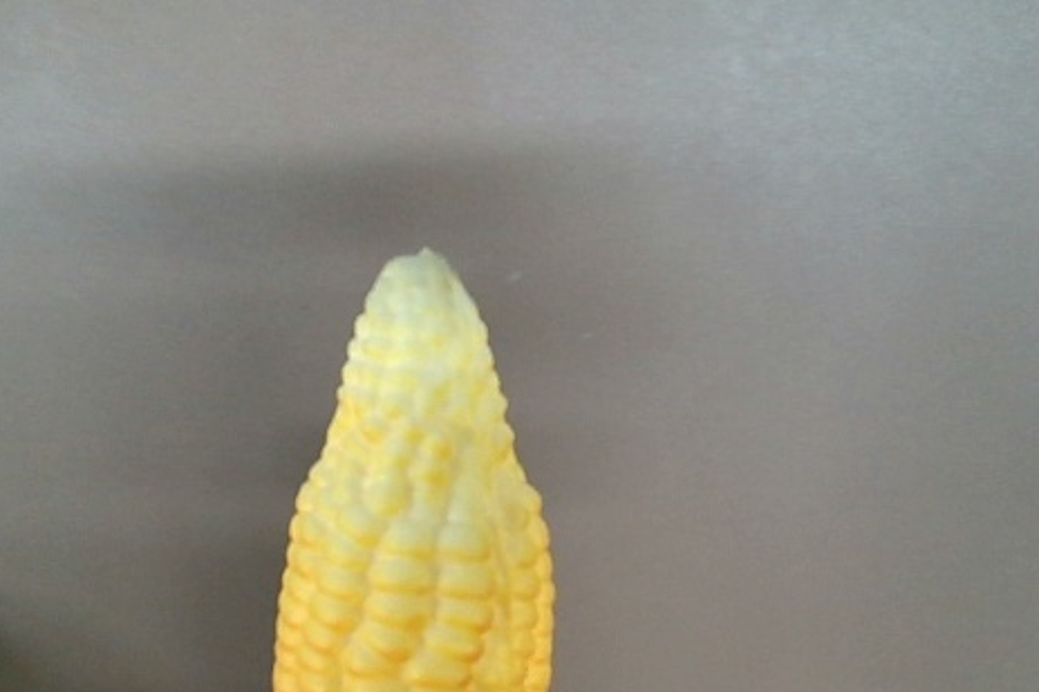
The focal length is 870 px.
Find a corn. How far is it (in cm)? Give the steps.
Location: (417, 587)
Edge pixels: (280, 595), (551, 612)
Span in the image = √((551 − 280)² + (612 − 595)²) = 272 px
Physical span ≈ 3.9 cm
Distance = focal length × physical span / span in the image = 870 × 3.9 / 272 = 12.5 cm
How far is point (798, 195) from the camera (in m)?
0.29
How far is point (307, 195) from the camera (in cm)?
31.3
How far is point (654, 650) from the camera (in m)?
0.35
